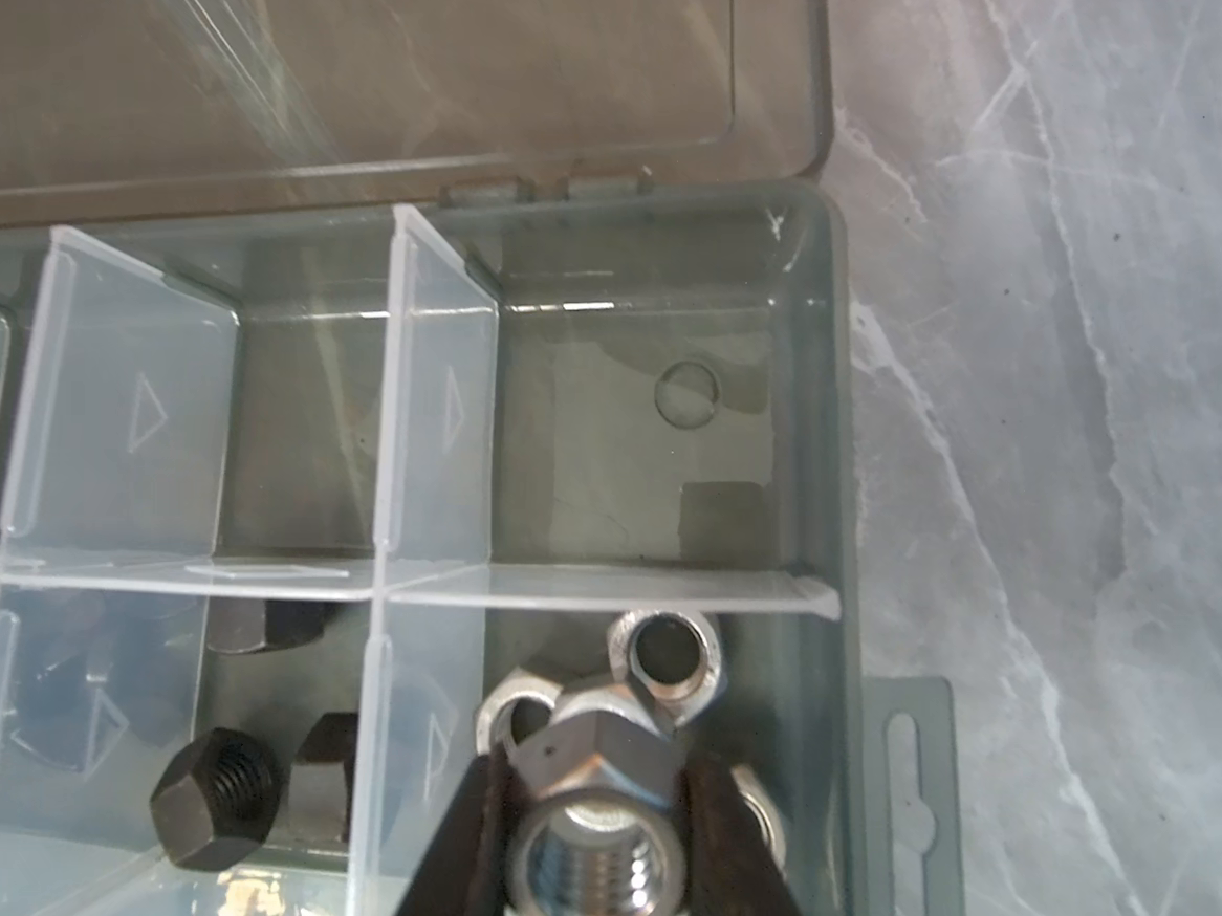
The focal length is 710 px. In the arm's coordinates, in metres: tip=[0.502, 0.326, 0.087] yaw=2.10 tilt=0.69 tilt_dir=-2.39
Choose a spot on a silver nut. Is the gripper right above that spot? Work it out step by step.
Silver nut: at (686, 697)
Spot straight below the gripper: (589, 790)
Gap right in the image ≈ 0.009 m
Gap up in the image ≈ 0.000 m
Image right, in the arm's axes = (cos(yaw), sin(yaw)) = (cos(2.10), sin(2.10)) = (-0.505, 0.863)
Image up, in the arm's axes = (-sin(yaw), cos(yaw)) = (-0.863, -0.505)
Move = gap right × image right + gap up × image up = 0.009 × (-0.505, 0.863) + 0.000 × (-0.863, -0.505) = (-0.005, 0.008) m
New position = tip + move = (0.502, 0.326) + (-0.005, 0.008) = (0.497, 0.334) m
Length of the move = √((-0.005)² + 0.008²) = 0.009 m
Lined up (within 0.02 m)? 0.009 < 0.02, so yes
